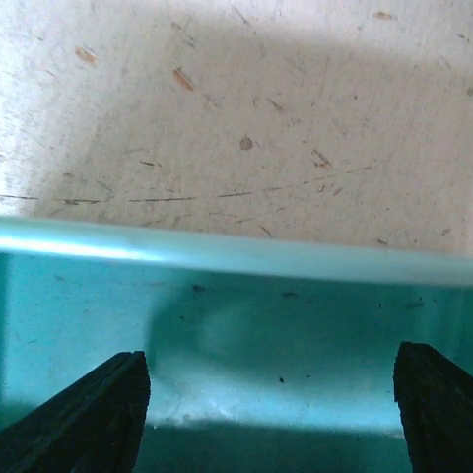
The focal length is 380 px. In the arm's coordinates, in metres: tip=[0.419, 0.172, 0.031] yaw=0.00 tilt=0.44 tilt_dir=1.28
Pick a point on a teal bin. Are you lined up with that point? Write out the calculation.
Teal bin: pixel (269, 340)
Going straight down, the gripper lands at: (259, 350)
Error right in the image ≈ 0.003 m
Error up in the image ≈ 0.002 m
Image right, in the arm's axes = (cos(yaw), sin(yaw)) = (cos(0.00), sin(0.00)) = (1.000, 0.000)
Image up, in the arm's axes = (-sin(yaw), cos(yaw)) = (0.000, 1.000)
Move = error right × image right + error up × image up = 0.003 × (1.000, 0.000) + 0.002 × (0.000, 1.000) = (0.003, 0.002) m
Target = tip + move = (0.419, 0.172) + (0.003, 0.002) = (0.422, 0.174) m
Length of the move = √(0.003² + 0.002²) = 0.004 m
Lined up (within 0.02 m)? 0.004 < 0.02, so yes
